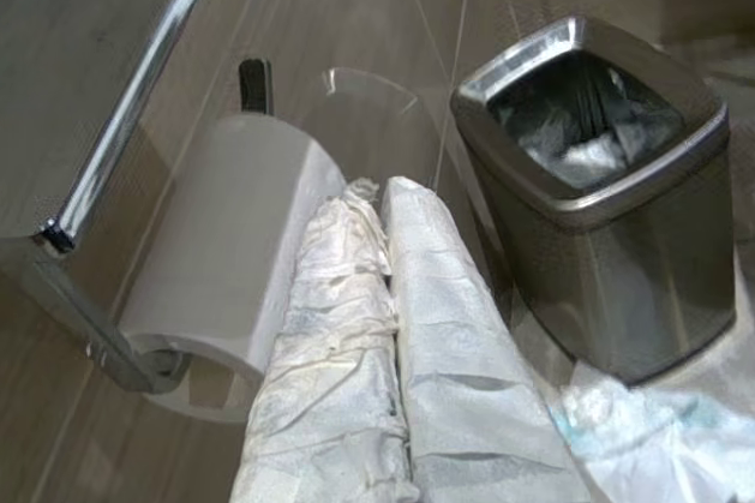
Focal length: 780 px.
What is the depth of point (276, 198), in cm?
28.7
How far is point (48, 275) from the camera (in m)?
0.20
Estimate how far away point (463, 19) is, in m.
0.92
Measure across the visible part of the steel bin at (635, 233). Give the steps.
True size: about 37.4 cm
Endpoints: (556, 20), (683, 362)
Size in the image = sqrt((683 - 556)^2 + (362 - 20)^2) = 365 px
